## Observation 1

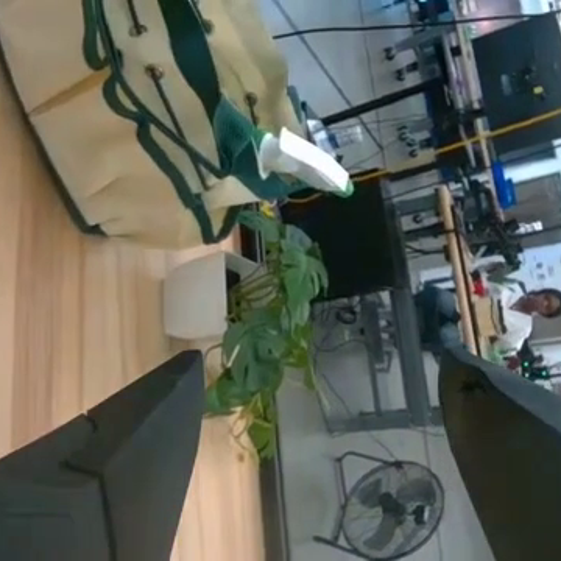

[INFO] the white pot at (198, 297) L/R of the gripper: left
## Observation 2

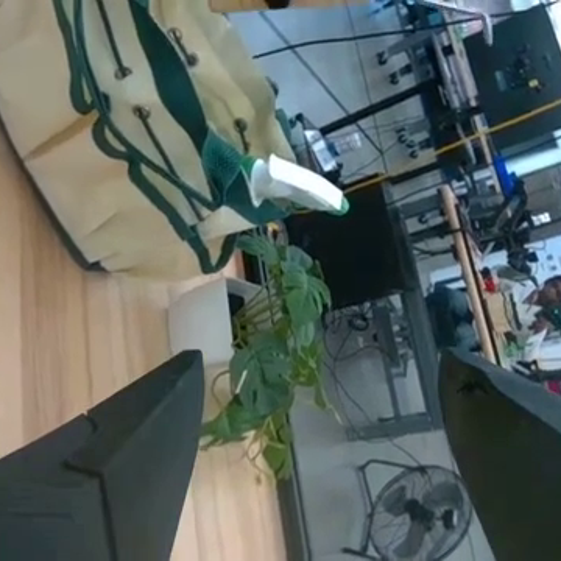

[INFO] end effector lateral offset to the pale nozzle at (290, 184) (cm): left 0.3
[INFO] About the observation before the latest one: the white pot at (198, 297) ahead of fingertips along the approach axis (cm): 26.4
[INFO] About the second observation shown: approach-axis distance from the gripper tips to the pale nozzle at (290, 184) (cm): 20.5
